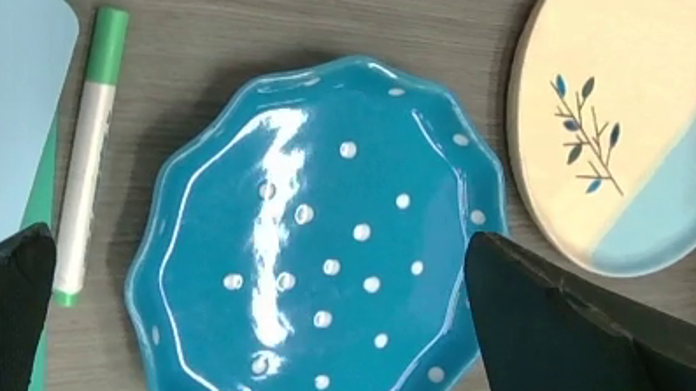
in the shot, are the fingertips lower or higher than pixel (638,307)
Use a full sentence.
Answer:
The fingertips are higher in the shot.
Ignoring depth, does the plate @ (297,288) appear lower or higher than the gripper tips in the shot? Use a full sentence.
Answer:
The plate @ (297,288) is lower in the shot.
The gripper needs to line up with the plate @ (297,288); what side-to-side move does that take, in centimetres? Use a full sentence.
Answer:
Compared with the fingertips, the plate @ (297,288) sits off to the side by 1.2 cm to the right.
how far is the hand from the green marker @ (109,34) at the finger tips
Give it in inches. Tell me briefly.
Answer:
The green marker @ (109,34) lies roughly 6.0 in from the fingertips.
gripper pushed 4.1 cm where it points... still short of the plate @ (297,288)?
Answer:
Yes.
